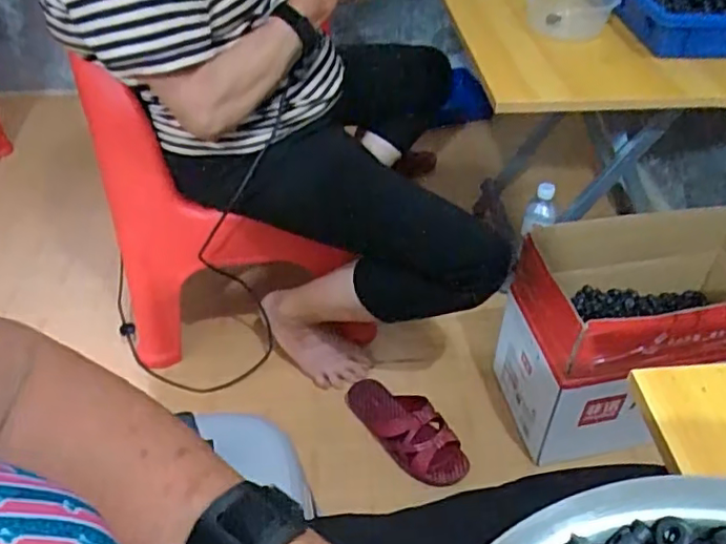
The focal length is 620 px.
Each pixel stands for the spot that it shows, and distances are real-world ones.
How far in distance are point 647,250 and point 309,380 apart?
2.015 ft

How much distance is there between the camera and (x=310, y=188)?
916mm

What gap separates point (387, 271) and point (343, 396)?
0.262 meters

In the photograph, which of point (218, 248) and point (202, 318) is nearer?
point (218, 248)

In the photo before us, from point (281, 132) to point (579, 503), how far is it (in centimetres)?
68.3

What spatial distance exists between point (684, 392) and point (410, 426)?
0.555m

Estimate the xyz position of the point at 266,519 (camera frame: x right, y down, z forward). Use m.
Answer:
(-0.039, 0.102, 0.257)

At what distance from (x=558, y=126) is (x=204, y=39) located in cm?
92.0

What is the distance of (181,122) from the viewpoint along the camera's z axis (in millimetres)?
800

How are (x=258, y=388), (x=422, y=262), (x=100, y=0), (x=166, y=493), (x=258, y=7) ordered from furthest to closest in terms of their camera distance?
1. (x=258, y=388)
2. (x=422, y=262)
3. (x=258, y=7)
4. (x=100, y=0)
5. (x=166, y=493)

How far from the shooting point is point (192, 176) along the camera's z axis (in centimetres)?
89.2

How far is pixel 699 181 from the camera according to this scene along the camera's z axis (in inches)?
54.76

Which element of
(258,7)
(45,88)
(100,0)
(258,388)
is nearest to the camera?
(100,0)

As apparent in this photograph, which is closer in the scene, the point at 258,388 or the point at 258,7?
the point at 258,7

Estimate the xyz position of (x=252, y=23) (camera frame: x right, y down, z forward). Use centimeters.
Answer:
(-13.8, -31.3, 79.0)

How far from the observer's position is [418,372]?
109.2 cm

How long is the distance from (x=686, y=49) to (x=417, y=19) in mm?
1008

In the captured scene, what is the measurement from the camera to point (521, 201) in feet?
5.108

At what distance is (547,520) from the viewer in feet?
1.034

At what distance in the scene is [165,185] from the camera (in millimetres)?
880

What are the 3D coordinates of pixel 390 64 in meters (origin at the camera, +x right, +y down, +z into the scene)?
(0.051, -0.386, 1.149)

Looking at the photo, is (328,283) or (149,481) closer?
(149,481)

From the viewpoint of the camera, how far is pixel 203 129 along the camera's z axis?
2.596 feet
